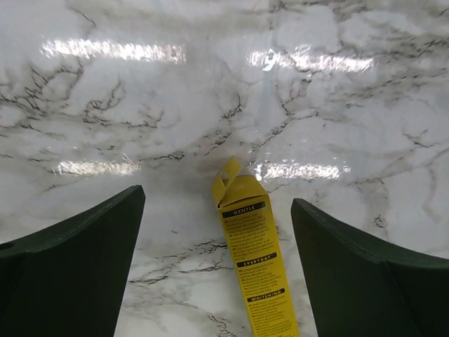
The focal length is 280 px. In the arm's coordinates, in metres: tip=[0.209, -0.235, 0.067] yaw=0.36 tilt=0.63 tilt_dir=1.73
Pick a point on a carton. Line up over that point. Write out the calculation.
Carton: at (240, 198)
Going straight down, the gripper lands at: (207, 179)
Gap right in the picture ≈ 0.018 m
Gap up in the picture ≈ -0.001 m
Picture right, in the arm's axes = (cos(yaw), sin(yaw)) = (cos(0.36), sin(0.36)) = (0.936, 0.352)
Picture up, in the arm's axes = (-sin(yaw), cos(yaw)) = (-0.352, 0.936)
Move = gap right * picture right + gap up * picture up = 0.018 * (0.936, 0.352) + (-0.001) * (-0.352, 0.936) = (0.017, 0.005) m
Goal = tip + move = (0.209, -0.235) + (0.017, 0.005) = (0.226, -0.230) m
Length of the move = sqrt(0.017^2 + 0.005^2) = 0.018 m
Already lined up (within 0.02 m)? 0.018 < 0.02, so yes
